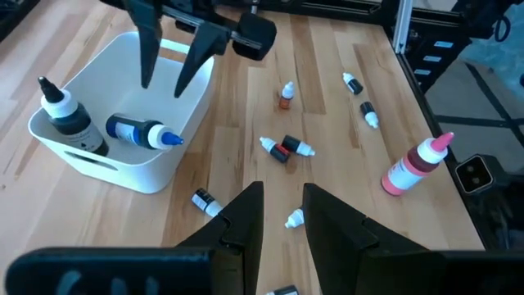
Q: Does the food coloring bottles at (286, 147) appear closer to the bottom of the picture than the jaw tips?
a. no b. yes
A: a. no
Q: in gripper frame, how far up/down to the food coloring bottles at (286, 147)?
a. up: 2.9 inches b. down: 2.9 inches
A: b. down: 2.9 inches
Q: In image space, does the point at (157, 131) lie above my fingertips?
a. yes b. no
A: a. yes
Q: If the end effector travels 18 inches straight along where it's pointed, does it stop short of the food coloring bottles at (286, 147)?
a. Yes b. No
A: b. No
